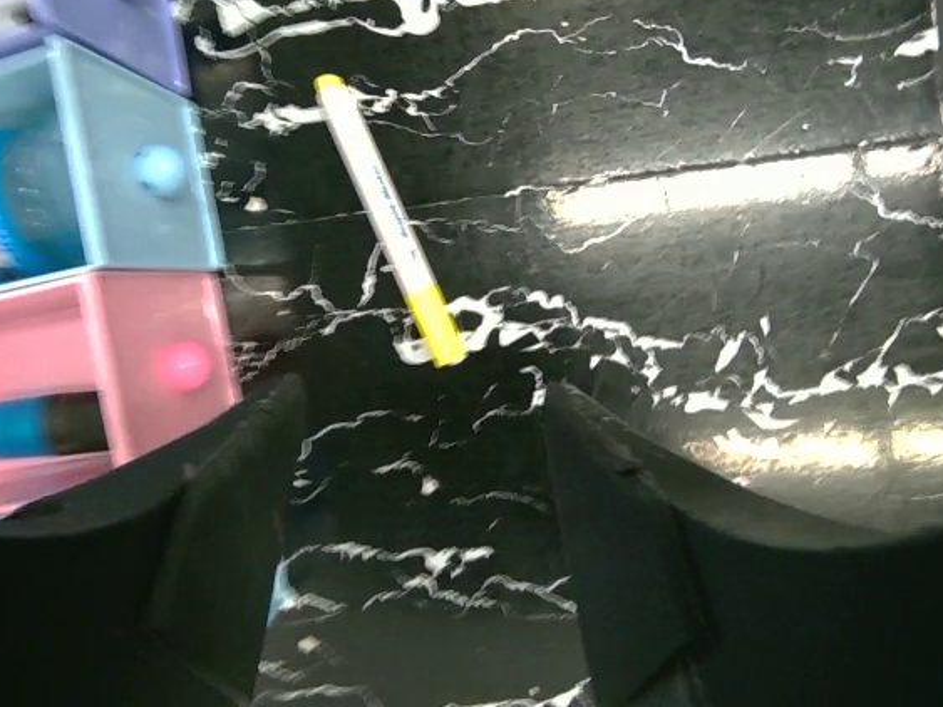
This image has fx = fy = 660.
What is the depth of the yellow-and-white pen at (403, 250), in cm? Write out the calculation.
Actual span ≈ 12.6 cm
Endpoints: (325, 75), (453, 363)
Span in pixels = √((453 − 325)² + (363 − 75)²) = 315 px
Distance from the camera = focal length × actual span / span in pixels = 660 × 12.6 / 315 = 26.4 cm
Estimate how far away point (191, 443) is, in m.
0.10
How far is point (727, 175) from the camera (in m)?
0.24
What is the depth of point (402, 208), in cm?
26.2
